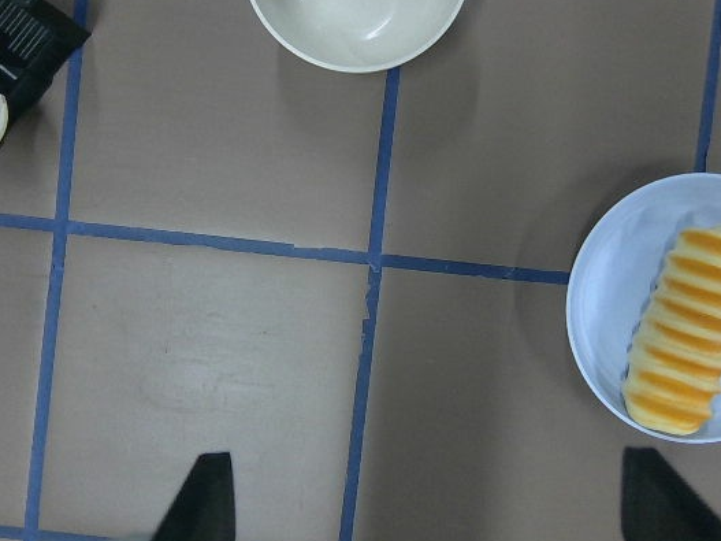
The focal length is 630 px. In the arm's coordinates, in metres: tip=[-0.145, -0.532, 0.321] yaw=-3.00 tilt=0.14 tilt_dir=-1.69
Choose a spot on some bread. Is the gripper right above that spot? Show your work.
Bread: at (686, 334)
Where the gripper would land: (380, 319)
Gap right in the picture ≈ 0.214 m
Gap up in the picture ≈ -0.012 m
Picture right, in the arm's axes = (cos(yaw), sin(yaw)) = (cos(-3.00), sin(-3.00)) = (-0.990, -0.141)
Picture up, in the arm's axes = (-sin(yaw), cos(yaw)) = (0.141, -0.990)
Move = gap right × picture right + gap up × picture up = 0.214 × (-0.990, -0.141) + (-0.012) × (0.141, -0.990) = (-0.214, -0.018) m
Goal = tip + move = (-0.145, -0.532) + (-0.214, -0.018) = (-0.359, -0.550) m
Distance to move = √((-0.214)² + (-0.018)²) = 0.215 m
Lined up (within 0.02 m)? 0.215 ≥ 0.02, so no
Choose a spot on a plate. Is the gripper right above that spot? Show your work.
Plate: at (619, 263)
Where the gripper would land: (380, 319)
Gap right in the picture ≈ 0.185 m
Gap up in the picture ≈ 0.038 m
Picture right, in the arm's axes = (cos(yaw), sin(yaw)) = (cos(-3.00), sin(-3.00)) = (-0.990, -0.141)
Picture up, in the arm's axes = (-sin(yaw), cos(yaw)) = (0.141, -0.990)
Move = gap right × picture right + gap up × picture up = 0.185 × (-0.990, -0.141) + 0.038 × (0.141, -0.990) = (-0.178, -0.064) m
Goal = tip + move = (-0.145, -0.532) + (-0.178, -0.064) = (-0.323, -0.596) m
Distance to move = √((-0.178)² + (-0.064)²) = 0.189 m
Lined up (within 0.02 m)? 0.189 ≥ 0.02, so no
